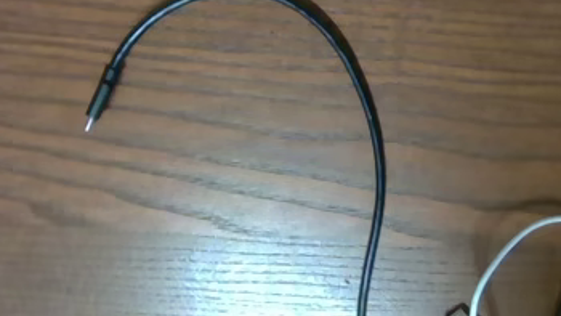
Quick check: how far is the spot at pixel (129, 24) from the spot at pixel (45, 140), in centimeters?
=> 7.2 centimeters
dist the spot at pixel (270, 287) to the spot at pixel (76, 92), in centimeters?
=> 13.3 centimeters
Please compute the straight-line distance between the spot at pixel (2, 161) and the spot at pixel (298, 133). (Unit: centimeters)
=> 14.8 centimeters
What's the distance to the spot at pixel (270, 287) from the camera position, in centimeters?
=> 27.3 centimeters
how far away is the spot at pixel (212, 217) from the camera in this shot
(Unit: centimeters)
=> 26.9 centimeters
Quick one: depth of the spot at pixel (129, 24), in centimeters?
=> 25.4 centimeters
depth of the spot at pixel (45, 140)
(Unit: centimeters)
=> 27.4 centimeters
